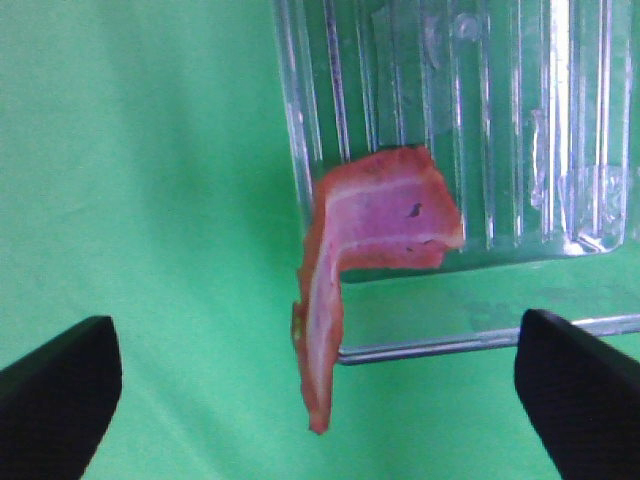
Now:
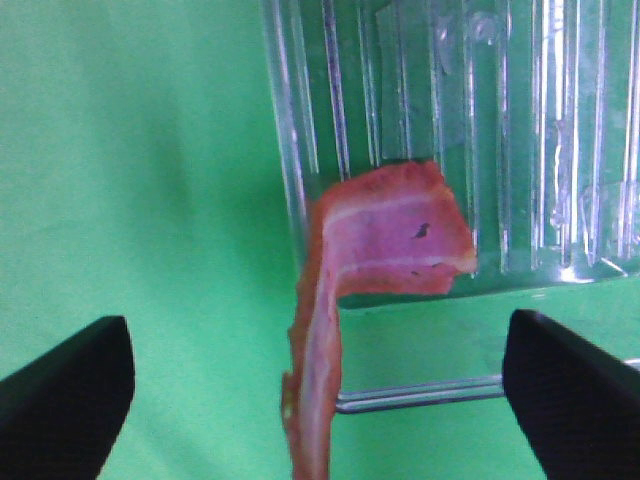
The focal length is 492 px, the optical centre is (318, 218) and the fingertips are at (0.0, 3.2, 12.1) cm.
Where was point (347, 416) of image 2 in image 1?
[347, 366]
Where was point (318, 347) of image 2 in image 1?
[321, 301]
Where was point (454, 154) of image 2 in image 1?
[443, 140]
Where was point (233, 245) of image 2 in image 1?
[245, 224]
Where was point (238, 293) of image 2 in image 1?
[249, 268]
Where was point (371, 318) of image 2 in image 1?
[369, 289]
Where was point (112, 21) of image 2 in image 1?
[141, 22]
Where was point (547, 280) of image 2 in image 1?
[529, 255]
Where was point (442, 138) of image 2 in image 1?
[432, 126]
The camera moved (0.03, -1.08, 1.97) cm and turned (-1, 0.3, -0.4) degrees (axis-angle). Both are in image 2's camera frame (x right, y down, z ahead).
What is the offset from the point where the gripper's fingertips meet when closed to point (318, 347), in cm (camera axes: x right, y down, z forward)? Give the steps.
Same point in image 1: (321, 301)
Lens distortion: small
Without the rotation = (321, 301) rotated by (1, -0.3, 0.4) degrees = (318, 292)
Shift in y = 292 − 347 = -55 px
Pixels from centre = 292 − 218 = 74 px
Depth = (focal length × move down − pixels from centre × move ahead) / shift = (492 × (-1.08) − 74 × 1.97) / (-55) = (-531.36 − 145.78) / (-55) = -677.14 / (-55) = 12.3 cm
Right of the camera = (x − centre x) × depth / focal length = (318 − 318) × 12.3 / 492 = 0.0 cm
Down from the camera = (y − centre y) × depth / focal length = (347 − 218) × 12.3 / 492 = 3.2 cm
From the fingertips = (right, down, depth) − fingertips = (0.0, 3.2, 12.3) − (0.0, 3.2, 12.1) = (0.0, 0.0, 0.2) cm
Is that point where the fingertips would close? yes
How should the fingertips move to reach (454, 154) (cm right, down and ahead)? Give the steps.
Same point in image 1: (443, 140)
Lens distortion: small
Without the rotation = (443, 140) rotated by (1, -0.3, 0.4) degrees = (441, 132)
Shift in y = 132 − 154 = -22 px
Pixels from centre = 132 − 218 = -86 px
Depth = (focal length × move down − pixels from centre × move ahead) / shift = (492 × (-1.08) − (-86) × 1.97) / (-22) = (-531.36 − (-169.42)) / (-22) = -361.94 / (-22) = 16.5 cm
Right of the camera = (x − centre x) × depth / focal length = (454 − 318) × 16.5 / 492 = 4.6 cm
Down from the camera = (y − centre y) × depth / focal length = (154 − 218) × 16.5 / 492 = -2.1 cm
From the fingertips = (right, down, depth) − fingertips = (4.6, -2.1, 16.5) − (0.0, 3.2, 12.1) = (4.6, -5.3, 4.4) cm
Is that point where the fingertips would close? no
